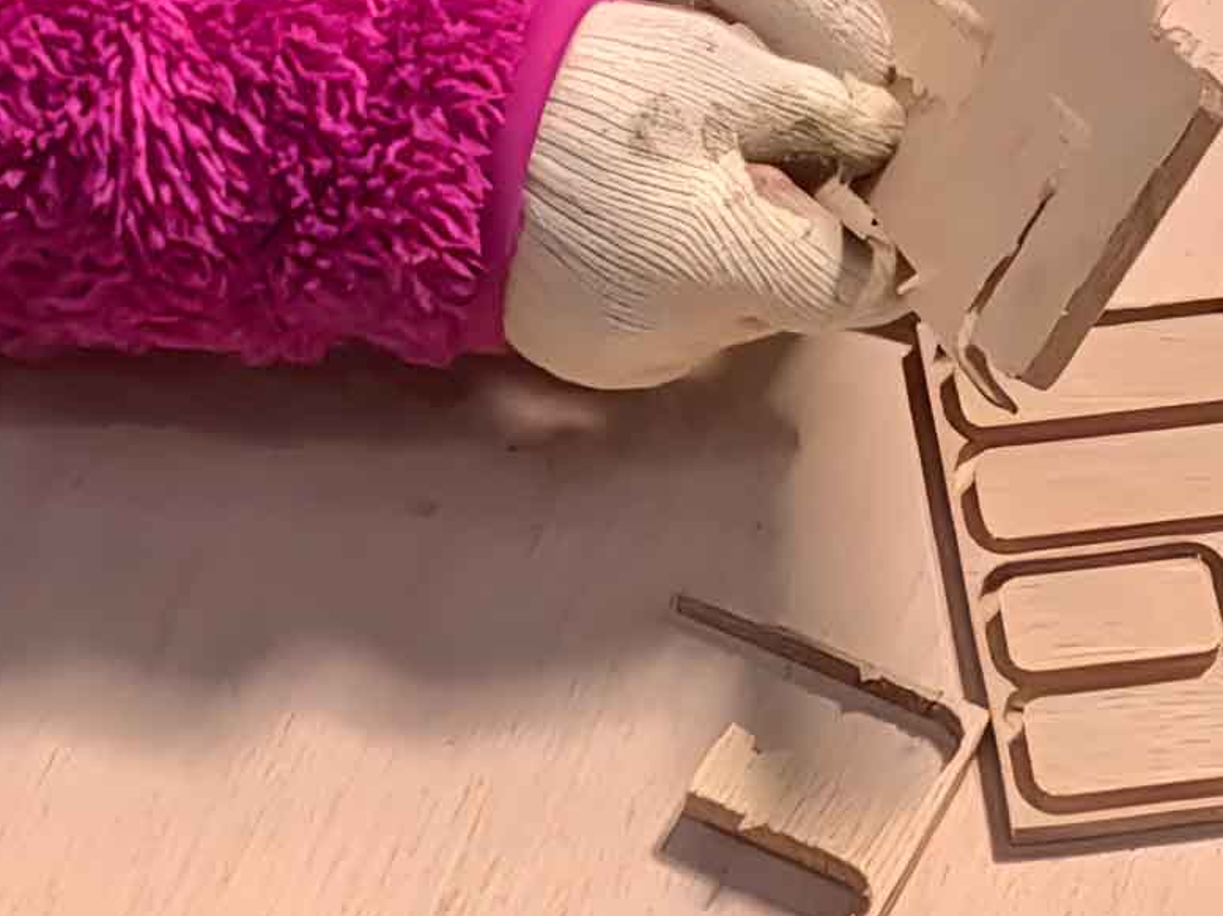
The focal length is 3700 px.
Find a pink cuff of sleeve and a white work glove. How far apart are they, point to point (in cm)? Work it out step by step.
Pink cuff of sleeve: pixel (518, 129), depth ≈ 97.4 cm
White work glove: pixel (688, 200), depth ≈ 97.6 cm
Difference in the image plane ≈ 4.8 cm
Depth difference = 97.6 − 97.4 = 0.2 cm
Total distance = √(difference in the image plane² + depth difference²) = √(4.8² + 0.2²) = 4.8 cm
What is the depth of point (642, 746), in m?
0.989
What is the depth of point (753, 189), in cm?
99.1
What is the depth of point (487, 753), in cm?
98.8
